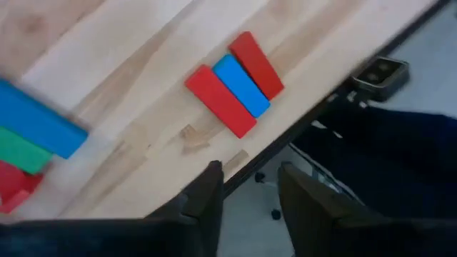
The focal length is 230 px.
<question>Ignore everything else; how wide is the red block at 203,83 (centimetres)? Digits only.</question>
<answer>2.8</answer>
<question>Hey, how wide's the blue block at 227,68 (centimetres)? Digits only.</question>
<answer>2.4</answer>
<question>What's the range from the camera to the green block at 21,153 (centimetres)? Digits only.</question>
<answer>20.6</answer>
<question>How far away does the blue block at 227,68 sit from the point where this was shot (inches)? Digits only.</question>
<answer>9.2</answer>
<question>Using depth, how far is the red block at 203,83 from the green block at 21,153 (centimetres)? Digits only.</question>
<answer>17.7</answer>
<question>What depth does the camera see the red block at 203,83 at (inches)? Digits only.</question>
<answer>9.1</answer>
